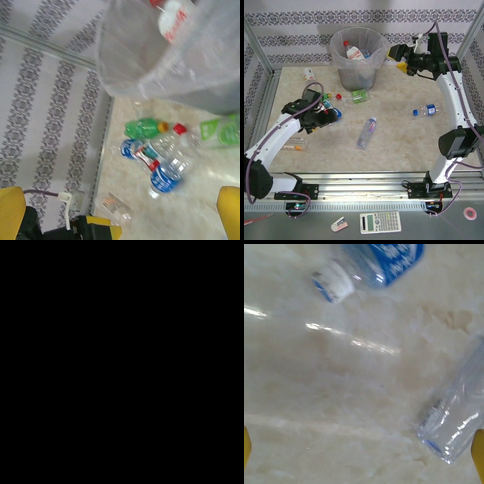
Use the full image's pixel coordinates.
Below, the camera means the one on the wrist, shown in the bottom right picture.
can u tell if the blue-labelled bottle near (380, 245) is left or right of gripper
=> Right for the blue-labelled bottle near (380, 245).
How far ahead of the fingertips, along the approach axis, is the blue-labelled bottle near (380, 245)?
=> Roughly 113mm ahead of the tips.
